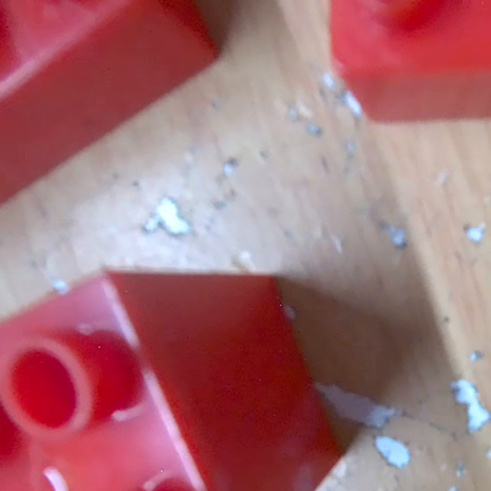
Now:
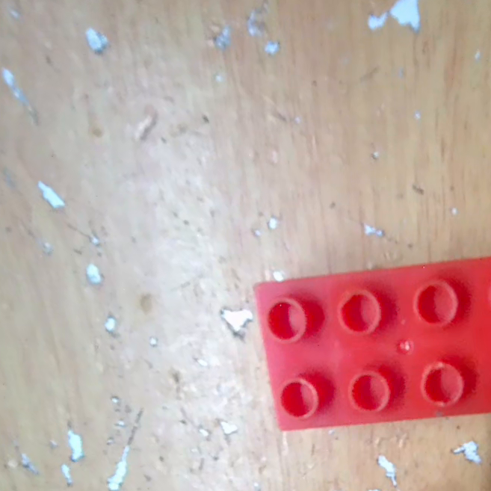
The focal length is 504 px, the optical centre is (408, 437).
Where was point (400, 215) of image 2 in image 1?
out of view
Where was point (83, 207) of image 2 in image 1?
out of view
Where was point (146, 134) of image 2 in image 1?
out of view
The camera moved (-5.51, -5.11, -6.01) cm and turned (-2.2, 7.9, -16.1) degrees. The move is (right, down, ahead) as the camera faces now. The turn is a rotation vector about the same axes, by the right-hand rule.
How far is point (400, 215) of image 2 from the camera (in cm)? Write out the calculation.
In image 1: out of view, so can't triangulate
Depth: about 12.0 cm
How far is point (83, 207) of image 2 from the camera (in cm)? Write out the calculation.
In image 1: out of view, so can't triangulate
Depth: about 12.6 cm
